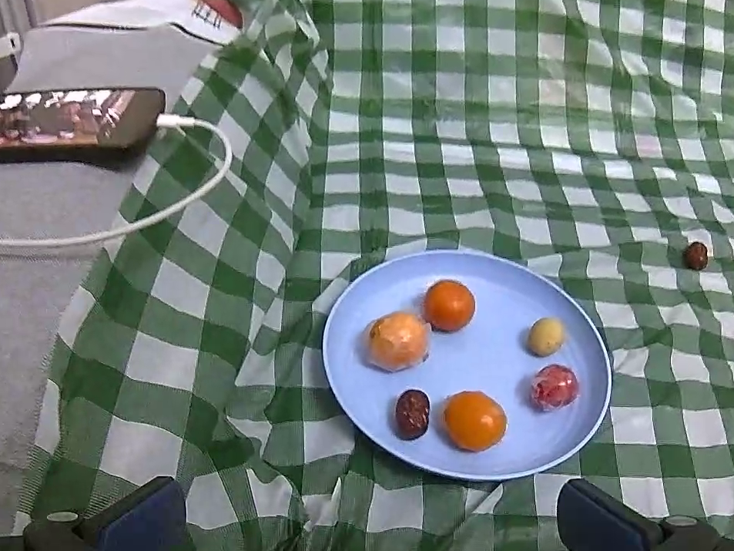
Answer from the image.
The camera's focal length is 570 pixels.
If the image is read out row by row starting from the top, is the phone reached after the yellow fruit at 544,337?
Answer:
no
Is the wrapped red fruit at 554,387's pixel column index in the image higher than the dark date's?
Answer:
yes
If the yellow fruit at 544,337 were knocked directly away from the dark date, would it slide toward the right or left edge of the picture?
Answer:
right
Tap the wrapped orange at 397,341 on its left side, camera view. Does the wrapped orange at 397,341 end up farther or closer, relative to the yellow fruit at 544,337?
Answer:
closer
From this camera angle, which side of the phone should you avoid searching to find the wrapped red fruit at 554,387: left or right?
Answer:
left
